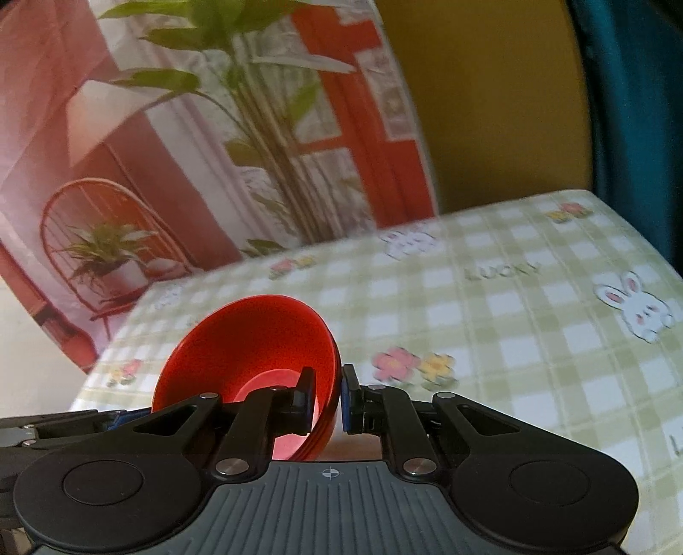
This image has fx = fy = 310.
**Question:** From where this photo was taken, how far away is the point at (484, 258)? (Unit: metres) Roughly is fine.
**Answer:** Somewhere near 0.36 metres.

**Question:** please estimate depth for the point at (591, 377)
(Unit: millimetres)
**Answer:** Roughly 194 millimetres from the viewpoint.

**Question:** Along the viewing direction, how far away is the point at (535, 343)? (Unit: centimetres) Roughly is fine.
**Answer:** Roughly 25 centimetres from the viewpoint.

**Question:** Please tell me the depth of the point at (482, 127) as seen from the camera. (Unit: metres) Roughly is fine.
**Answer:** About 0.40 metres from the camera.

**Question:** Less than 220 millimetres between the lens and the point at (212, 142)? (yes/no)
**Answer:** No.

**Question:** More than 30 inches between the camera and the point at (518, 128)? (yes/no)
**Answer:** No.

